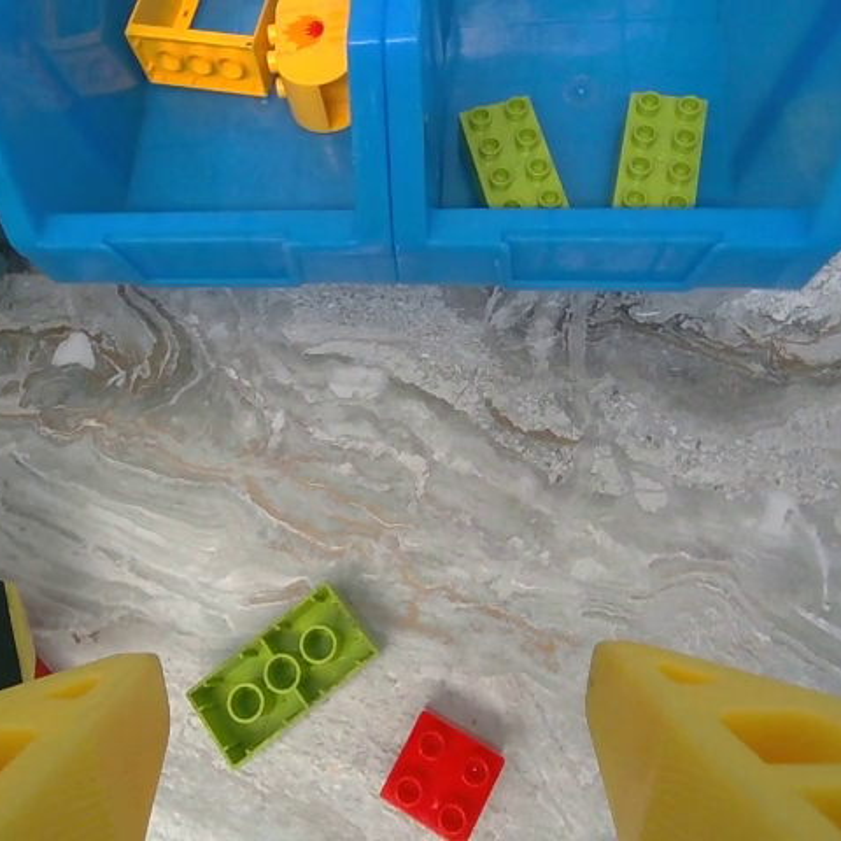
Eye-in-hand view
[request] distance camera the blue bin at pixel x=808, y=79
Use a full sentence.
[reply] The z-distance from the camera to the blue bin at pixel x=808, y=79 is 8.9 inches.
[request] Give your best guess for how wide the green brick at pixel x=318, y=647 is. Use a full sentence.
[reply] From the image, the width of the green brick at pixel x=318, y=647 is estimated at 1.2 inches.
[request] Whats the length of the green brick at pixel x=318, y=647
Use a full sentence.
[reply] Taking its longest dimension, the green brick at pixel x=318, y=647 measures about 2.5 inches.
